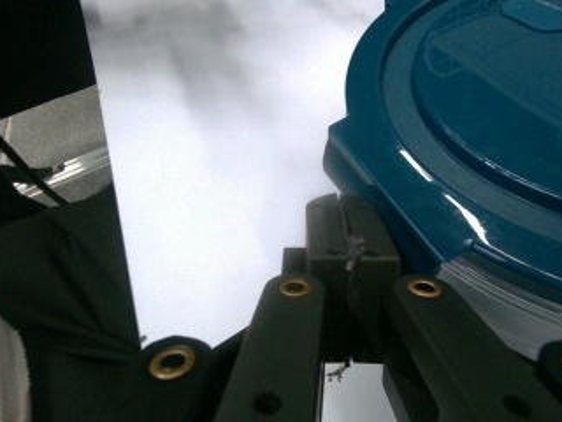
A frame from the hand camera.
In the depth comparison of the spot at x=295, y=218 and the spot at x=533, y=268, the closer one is the spot at x=533, y=268.
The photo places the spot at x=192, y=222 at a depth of 18.7 cm.
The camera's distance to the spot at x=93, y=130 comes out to 135.3 cm.
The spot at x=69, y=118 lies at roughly 143.1 cm from the camera.
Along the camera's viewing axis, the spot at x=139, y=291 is 16.9 cm out.
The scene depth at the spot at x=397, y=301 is 6.7 cm.
